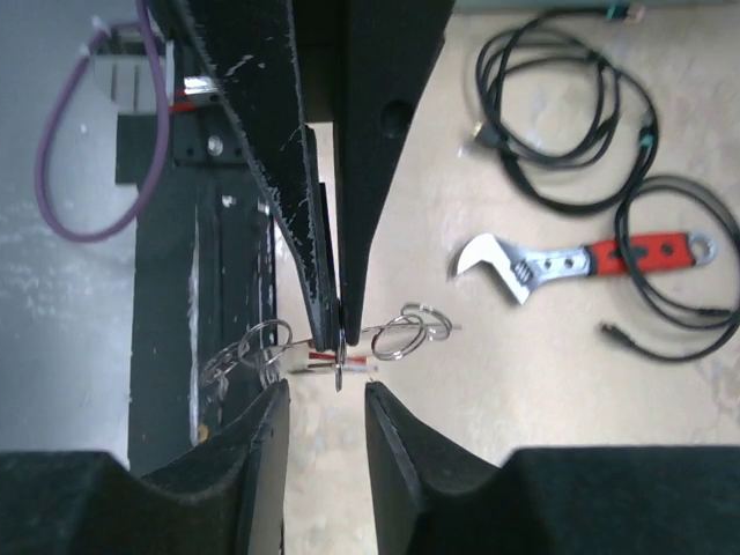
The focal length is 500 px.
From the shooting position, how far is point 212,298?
0.396m

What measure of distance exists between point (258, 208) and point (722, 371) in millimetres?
439

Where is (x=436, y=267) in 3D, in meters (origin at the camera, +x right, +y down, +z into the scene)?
(0.057, -0.009, 0.443)

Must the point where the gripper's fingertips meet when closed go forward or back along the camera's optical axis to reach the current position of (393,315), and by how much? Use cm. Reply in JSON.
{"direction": "forward", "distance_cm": 27.8}

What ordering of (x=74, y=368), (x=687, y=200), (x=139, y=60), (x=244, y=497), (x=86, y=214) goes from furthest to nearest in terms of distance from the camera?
(x=687, y=200), (x=139, y=60), (x=86, y=214), (x=74, y=368), (x=244, y=497)

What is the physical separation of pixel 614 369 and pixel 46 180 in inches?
19.95

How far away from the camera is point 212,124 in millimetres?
425

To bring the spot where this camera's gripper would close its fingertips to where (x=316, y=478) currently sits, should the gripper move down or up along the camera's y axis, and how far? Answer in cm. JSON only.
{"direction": "down", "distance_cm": 12.7}

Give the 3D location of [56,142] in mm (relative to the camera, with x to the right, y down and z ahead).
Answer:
(-262, -113, 400)

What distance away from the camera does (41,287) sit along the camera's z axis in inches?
14.62

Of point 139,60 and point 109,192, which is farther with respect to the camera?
point 139,60

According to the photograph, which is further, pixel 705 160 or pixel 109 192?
pixel 705 160

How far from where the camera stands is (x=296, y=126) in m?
0.116

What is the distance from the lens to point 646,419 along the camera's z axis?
0.446 m

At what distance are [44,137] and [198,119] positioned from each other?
0.126 m

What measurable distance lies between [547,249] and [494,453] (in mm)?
187

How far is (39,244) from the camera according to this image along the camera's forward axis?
378mm

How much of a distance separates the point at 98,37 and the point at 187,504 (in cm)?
49.8

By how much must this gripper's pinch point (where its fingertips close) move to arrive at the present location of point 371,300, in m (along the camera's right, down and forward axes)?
(0.013, -0.009, 0.278)

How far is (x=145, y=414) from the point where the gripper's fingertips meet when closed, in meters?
0.278

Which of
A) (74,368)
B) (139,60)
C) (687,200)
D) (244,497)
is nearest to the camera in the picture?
(244,497)

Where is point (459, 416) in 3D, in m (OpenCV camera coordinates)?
(0.073, 0.114, 0.416)

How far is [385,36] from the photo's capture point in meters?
0.102

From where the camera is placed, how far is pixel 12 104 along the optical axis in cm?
39.9

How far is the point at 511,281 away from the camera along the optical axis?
17.13 inches

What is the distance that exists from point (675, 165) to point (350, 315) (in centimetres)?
48.8

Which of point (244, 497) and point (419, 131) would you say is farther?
point (419, 131)
